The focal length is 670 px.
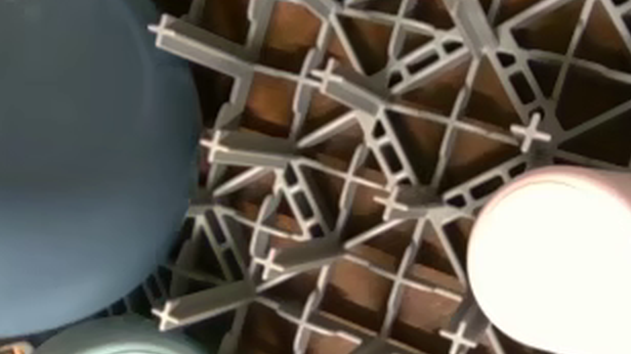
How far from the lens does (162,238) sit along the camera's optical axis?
11.93 inches

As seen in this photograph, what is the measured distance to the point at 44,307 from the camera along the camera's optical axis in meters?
0.28

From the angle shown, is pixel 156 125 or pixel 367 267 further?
pixel 367 267

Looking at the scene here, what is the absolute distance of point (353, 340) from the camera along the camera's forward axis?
0.32m

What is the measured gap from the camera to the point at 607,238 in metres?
0.20

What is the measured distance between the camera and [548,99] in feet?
0.97

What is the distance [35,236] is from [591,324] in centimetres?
20.6

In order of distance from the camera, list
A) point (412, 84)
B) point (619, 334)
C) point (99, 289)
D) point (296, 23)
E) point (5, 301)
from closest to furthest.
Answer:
point (619, 334), point (5, 301), point (99, 289), point (412, 84), point (296, 23)

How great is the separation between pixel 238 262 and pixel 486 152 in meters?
0.14

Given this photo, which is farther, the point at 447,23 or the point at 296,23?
the point at 296,23

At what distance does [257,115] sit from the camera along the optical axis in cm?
35.8

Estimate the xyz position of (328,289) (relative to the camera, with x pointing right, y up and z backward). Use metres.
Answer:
(0.006, -0.058, -0.341)

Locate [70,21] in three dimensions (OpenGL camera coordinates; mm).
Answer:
(-105, 66, -284)

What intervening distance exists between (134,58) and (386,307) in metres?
0.17

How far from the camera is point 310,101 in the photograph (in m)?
0.34

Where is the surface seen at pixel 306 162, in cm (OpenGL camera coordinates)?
(-0.5, 0.7, -33.4)

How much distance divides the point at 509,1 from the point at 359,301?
158 millimetres

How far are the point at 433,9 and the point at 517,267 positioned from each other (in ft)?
0.50

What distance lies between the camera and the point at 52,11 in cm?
28.1

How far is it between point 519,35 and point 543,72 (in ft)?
0.07

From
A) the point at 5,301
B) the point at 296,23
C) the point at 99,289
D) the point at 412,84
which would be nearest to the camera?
the point at 5,301

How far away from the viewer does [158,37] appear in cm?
27.6

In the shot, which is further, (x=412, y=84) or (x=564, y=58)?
(x=412, y=84)
